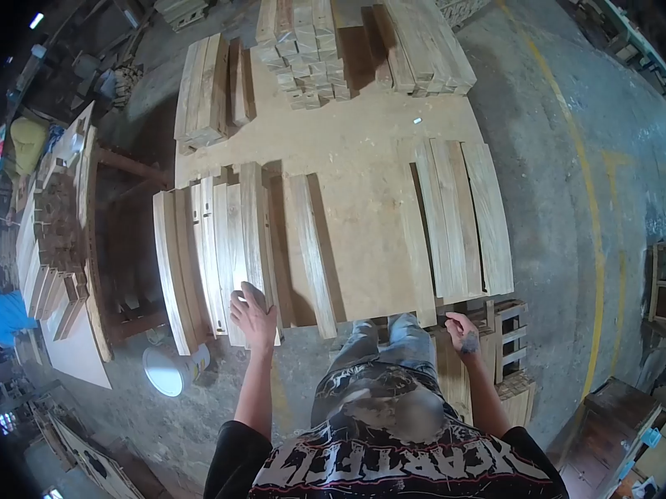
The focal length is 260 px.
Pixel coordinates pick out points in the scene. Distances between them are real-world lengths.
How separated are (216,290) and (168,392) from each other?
104.1 centimetres

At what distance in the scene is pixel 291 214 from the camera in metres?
0.69

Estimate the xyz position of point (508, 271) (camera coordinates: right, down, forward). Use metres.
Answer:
(0.490, 0.062, 0.596)

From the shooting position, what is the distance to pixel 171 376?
3.503 feet

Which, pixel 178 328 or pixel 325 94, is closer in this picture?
pixel 178 328

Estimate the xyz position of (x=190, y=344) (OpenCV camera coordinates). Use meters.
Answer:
(-0.388, 0.252, 0.581)

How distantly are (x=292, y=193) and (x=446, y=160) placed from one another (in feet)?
1.44

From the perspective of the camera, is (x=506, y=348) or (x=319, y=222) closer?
(x=319, y=222)

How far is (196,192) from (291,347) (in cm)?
106.2

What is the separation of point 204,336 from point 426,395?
0.60 metres

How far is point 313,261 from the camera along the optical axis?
2.190ft

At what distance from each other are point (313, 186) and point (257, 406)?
576 mm

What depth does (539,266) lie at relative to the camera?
122.1cm

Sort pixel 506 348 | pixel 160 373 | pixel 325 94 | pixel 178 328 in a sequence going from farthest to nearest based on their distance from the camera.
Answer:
pixel 506 348 → pixel 160 373 → pixel 325 94 → pixel 178 328

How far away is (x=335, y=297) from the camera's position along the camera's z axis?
69.3 centimetres

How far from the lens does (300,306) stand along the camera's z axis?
719 mm

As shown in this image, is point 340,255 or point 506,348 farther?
point 506,348

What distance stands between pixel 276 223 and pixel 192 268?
27.8cm

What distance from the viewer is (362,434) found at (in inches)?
10.20

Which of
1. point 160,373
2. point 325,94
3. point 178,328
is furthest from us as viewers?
point 160,373

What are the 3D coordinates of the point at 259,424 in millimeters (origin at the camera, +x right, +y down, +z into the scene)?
(-151, 340, 403)

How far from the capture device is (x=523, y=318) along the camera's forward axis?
1.15m

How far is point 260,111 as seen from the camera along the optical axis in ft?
2.39
